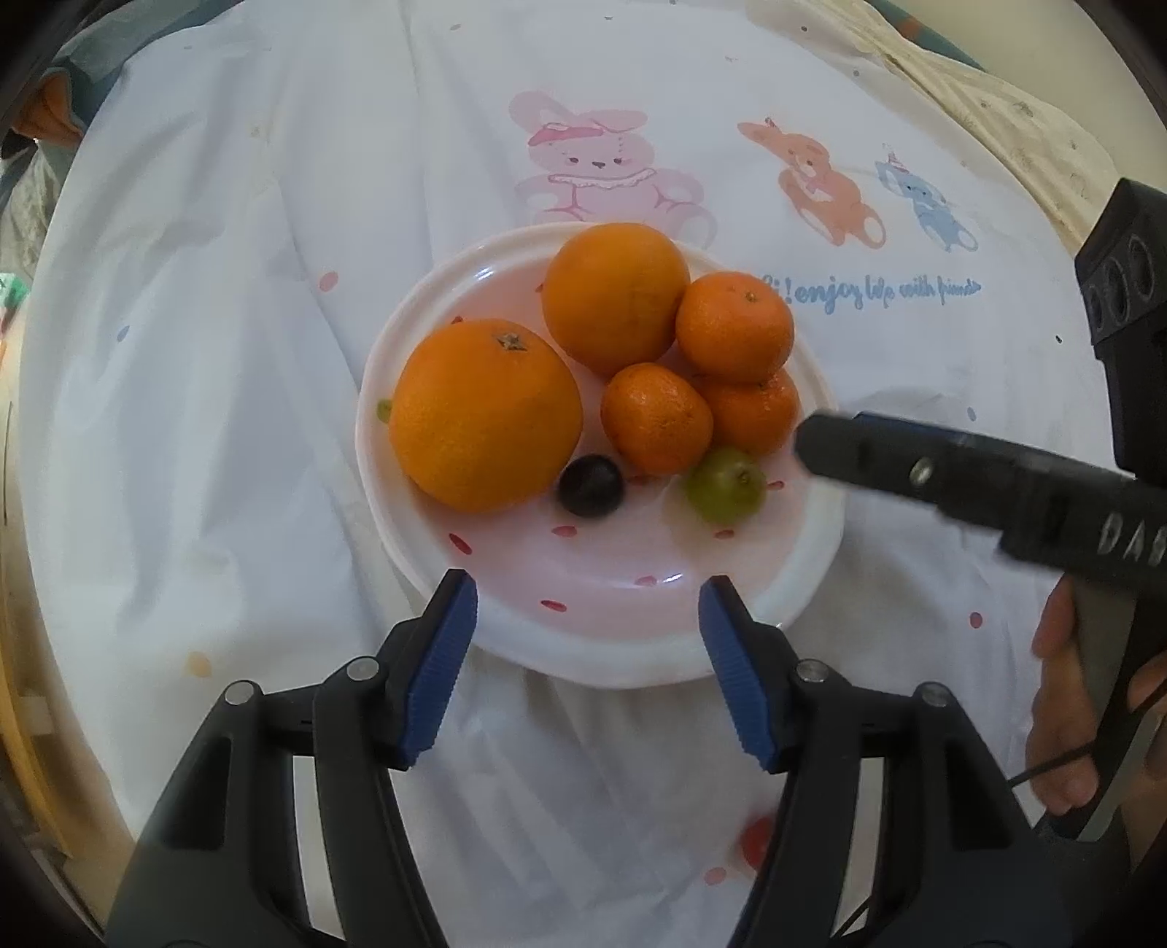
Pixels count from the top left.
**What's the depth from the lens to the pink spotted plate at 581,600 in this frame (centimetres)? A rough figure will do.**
15 cm

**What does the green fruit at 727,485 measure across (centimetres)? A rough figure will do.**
3 cm

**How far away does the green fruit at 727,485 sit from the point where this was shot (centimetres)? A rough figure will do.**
16 cm

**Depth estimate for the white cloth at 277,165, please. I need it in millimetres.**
173 mm

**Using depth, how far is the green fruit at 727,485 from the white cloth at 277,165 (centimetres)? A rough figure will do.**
30 cm

